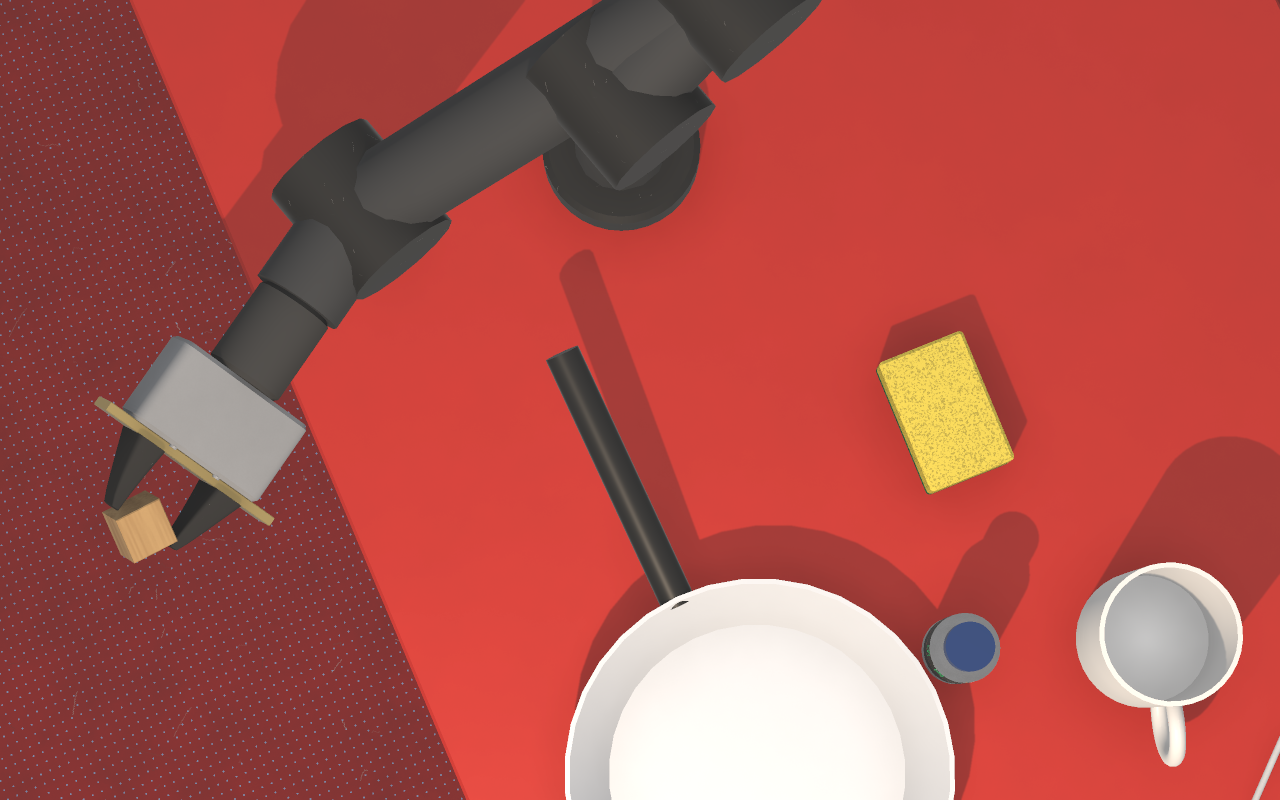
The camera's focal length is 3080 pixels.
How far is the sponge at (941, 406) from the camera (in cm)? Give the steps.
Real span ≈ 8.8 cm
Endpoints: (917, 348), (971, 477)
Span in pixels = sqrt((971 - 917)^2 + (477 - 348)^2) = 140 px
Distance = focal length * real span / span in pixels = 3080 * 8.8 / 140 = 193.6 cm
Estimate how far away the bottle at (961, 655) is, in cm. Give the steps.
Real span ≈ 4.2 cm
Endpoints: (961, 613), (961, 683)
Span in pixels = 683 - 613 = 70 px
Distance = focal length * real span / span in pixels = 3080 * 4.2 / 70 = 184.8 cm
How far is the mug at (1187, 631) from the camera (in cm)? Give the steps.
Real span ≈ 9.7 cm
Endpoints: (1113, 699), (1229, 594)
Span in pixels = sqrt((1229 - 1113)^2 + (699 - 594)^2) = 156 px
Distance = focal length * real span / span in pixels = 3080 * 9.7 / 156 = 191.5 cm
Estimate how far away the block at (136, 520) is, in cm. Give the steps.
Real span ≈ 3.6 cm
Endpoints: (127, 500), (153, 553)
Span in pixels = sqrt((153 - 127)^2 + (553 - 500)^2) = 59 px
Distance = focal length * real span / span in pixels = 3080 * 3.6 / 59 = 187.9 cm
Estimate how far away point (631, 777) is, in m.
1.93
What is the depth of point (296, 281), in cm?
186.5
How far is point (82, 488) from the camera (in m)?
2.64
